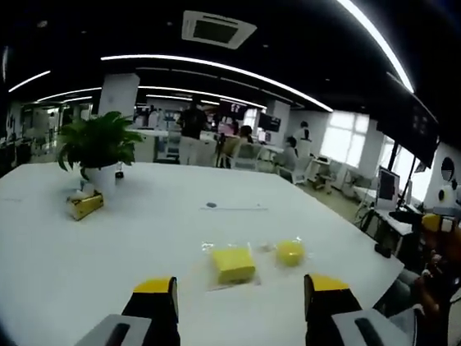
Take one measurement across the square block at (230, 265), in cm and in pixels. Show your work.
Physical size ≈ 8.6 cm
Endpoints: (214, 268), (254, 262)
Apparent size = √((254 − 214)² + (268 − 262)²) = 40 px
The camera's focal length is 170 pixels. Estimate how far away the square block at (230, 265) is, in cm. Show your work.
Depth = focal length × physical size ÷ apparent size = 170 × 8.6 ÷ 40 = 36.5 cm
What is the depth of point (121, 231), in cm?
39.6
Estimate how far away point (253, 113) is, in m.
6.31
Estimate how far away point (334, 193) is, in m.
4.54
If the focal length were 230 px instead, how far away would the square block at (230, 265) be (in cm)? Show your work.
Depth = focal length × physical size ÷ apparent size = 230 × 8.6 ÷ 40 = 49.5 cm
